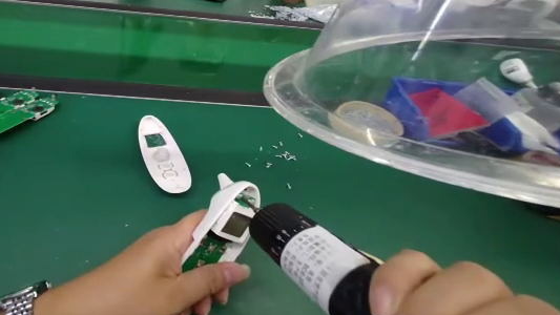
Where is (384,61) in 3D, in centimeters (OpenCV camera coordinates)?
(23.6, -28.5, 78.9)

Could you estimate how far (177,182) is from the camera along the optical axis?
1.062 ft

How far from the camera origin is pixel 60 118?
1.080 feet

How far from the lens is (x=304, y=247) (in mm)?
191

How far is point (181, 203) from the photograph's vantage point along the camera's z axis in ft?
1.064

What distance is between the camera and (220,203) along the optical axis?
0.252 m

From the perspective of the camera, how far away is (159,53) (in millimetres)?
806

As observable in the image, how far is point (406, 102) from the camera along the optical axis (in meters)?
0.462

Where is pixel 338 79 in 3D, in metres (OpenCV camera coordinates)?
(0.131, -0.226, 0.764)

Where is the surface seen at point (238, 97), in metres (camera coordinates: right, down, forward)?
(-0.088, -0.172, 0.746)

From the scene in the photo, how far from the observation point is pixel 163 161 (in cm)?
34.7

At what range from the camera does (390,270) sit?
164mm
